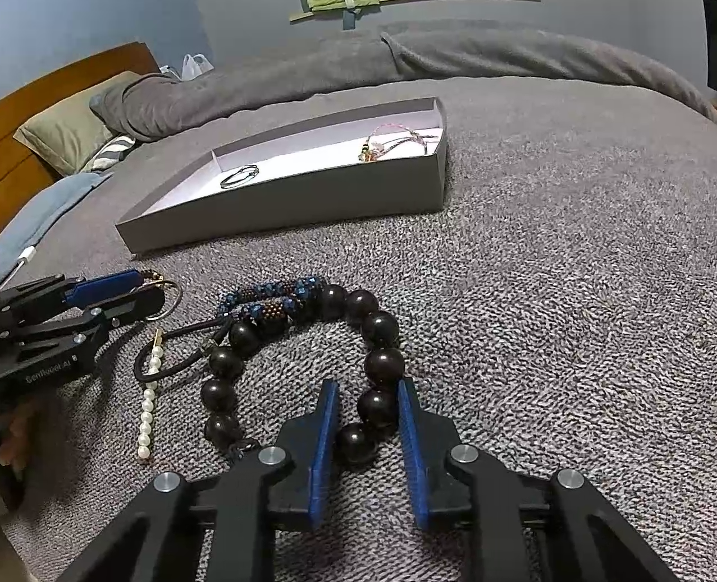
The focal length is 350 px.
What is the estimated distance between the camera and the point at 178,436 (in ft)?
0.412

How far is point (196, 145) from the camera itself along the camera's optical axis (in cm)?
63.7

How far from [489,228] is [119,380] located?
21.9cm

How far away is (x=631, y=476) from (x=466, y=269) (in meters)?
0.114

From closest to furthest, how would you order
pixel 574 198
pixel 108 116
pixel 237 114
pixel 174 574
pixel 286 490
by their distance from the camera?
pixel 174 574 → pixel 286 490 → pixel 574 198 → pixel 237 114 → pixel 108 116

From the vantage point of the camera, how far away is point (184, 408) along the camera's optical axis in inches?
5.23

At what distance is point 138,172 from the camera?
63.6 cm

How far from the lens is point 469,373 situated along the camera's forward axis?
0.119 meters

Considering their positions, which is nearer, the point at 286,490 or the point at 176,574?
the point at 176,574

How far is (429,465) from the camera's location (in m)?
0.072

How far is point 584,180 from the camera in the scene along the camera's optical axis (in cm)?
20.0

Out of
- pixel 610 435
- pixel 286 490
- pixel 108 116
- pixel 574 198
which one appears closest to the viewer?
pixel 286 490

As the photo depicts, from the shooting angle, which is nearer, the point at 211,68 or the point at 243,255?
the point at 243,255

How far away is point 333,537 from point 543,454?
76 millimetres

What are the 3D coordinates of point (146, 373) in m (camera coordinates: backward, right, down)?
(-0.149, -0.108, 0.041)

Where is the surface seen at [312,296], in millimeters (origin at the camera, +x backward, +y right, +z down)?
(-146, -19, 2)

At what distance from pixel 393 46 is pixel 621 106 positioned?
0.492 meters

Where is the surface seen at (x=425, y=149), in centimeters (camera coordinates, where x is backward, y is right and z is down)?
(-28.4, 5.9, -12.6)

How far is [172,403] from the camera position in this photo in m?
0.135

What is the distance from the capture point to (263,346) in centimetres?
14.5

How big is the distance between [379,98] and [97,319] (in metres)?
0.558

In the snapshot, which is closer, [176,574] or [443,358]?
[176,574]

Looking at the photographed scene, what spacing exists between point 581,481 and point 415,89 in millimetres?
646
